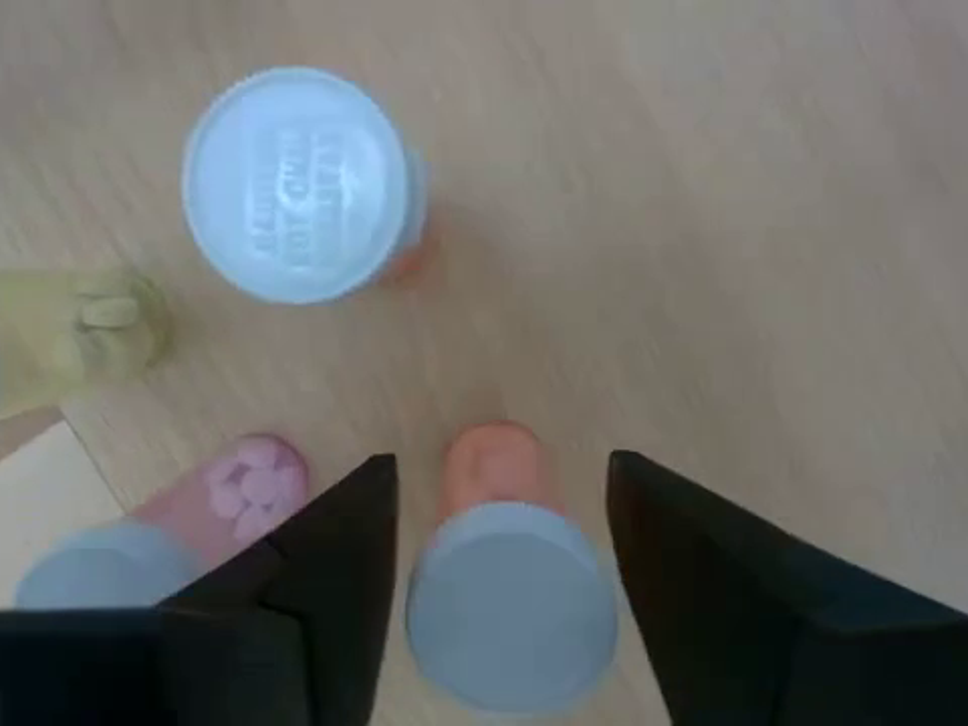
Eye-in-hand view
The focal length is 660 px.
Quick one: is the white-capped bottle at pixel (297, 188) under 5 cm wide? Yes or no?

Yes

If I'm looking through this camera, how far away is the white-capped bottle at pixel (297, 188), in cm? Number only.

6.9

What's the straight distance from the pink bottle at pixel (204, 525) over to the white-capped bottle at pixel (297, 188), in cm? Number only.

5.2

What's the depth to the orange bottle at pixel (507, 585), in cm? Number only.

7.6

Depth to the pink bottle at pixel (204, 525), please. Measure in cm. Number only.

9.4

